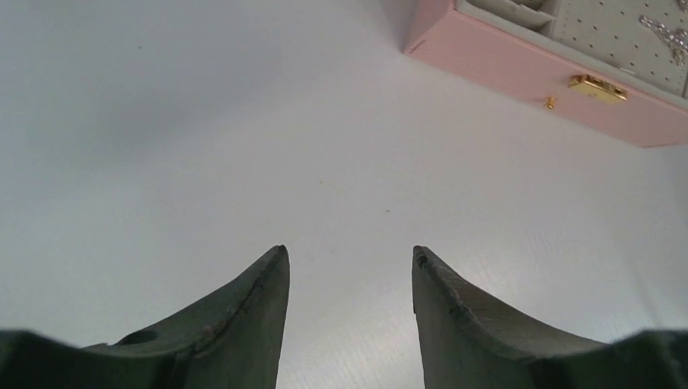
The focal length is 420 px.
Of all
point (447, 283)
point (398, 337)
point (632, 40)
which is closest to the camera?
point (447, 283)

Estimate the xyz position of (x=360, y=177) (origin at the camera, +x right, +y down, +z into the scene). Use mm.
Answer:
(12, -12, 306)

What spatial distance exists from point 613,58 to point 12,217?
0.383 m

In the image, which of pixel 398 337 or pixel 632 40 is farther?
pixel 398 337

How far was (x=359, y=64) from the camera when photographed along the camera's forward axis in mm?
304

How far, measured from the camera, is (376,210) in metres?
0.309

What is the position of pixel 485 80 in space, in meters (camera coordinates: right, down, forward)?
(0.105, -0.085, 0.312)

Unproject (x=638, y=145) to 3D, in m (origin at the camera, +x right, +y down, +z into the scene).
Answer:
(0.248, -0.042, 0.349)

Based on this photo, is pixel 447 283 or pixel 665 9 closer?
pixel 447 283

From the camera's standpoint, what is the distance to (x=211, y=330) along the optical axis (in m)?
0.076

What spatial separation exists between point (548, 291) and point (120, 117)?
13.42 inches

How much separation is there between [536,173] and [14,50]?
0.368 metres

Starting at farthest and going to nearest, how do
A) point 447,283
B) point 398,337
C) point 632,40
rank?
point 398,337
point 632,40
point 447,283

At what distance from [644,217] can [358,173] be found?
256 millimetres

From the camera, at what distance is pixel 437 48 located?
28.5cm

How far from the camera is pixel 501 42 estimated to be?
0.251 m

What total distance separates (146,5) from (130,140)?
0.285 feet

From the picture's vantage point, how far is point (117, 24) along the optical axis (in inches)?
10.69

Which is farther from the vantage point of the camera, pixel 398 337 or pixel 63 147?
pixel 398 337

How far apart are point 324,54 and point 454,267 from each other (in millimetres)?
184

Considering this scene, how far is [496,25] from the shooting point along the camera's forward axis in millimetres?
235

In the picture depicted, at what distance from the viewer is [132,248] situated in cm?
27.6

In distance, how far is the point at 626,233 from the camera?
0.353 m
